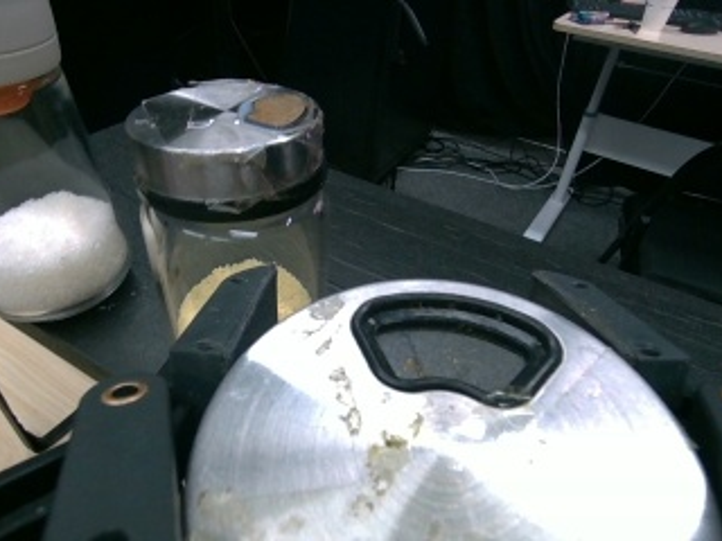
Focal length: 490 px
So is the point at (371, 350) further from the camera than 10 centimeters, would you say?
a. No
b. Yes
a. No

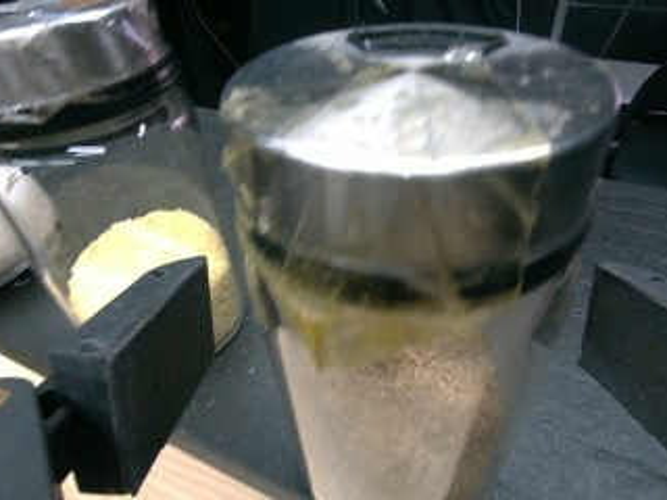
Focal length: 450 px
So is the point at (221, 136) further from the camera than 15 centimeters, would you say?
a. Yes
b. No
a. Yes

